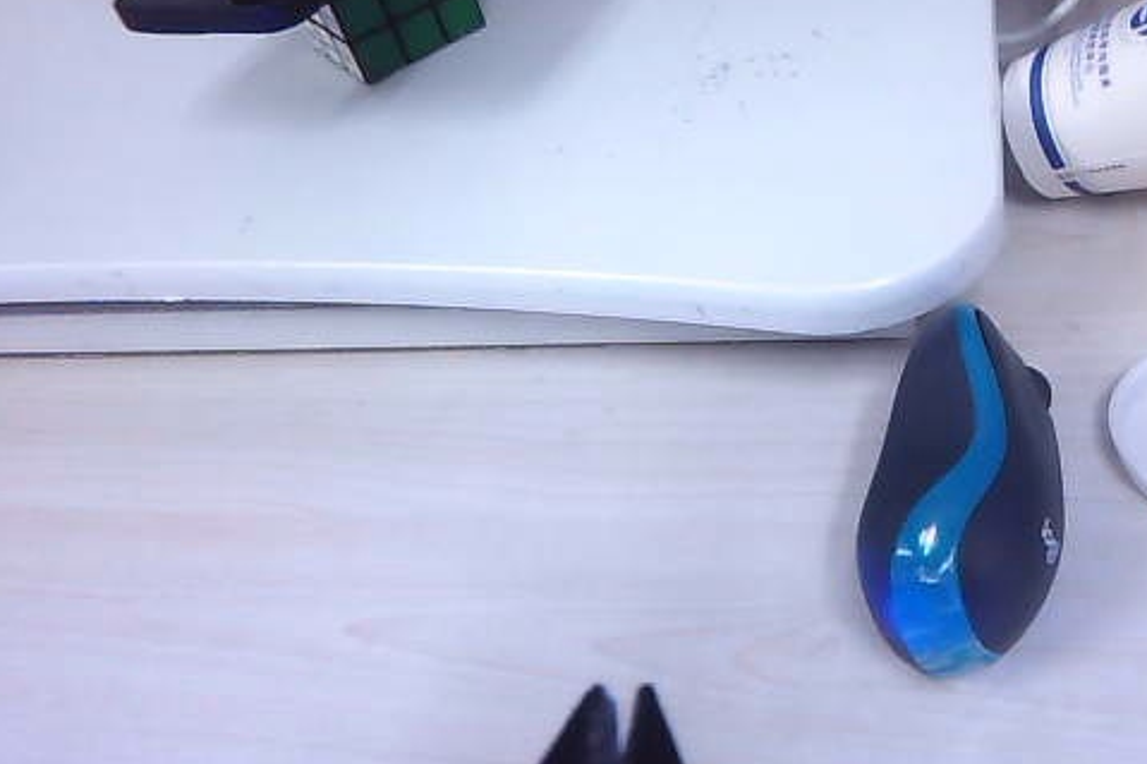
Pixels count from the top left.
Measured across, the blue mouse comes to 4.6 cm.
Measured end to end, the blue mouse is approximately 8.3 cm.
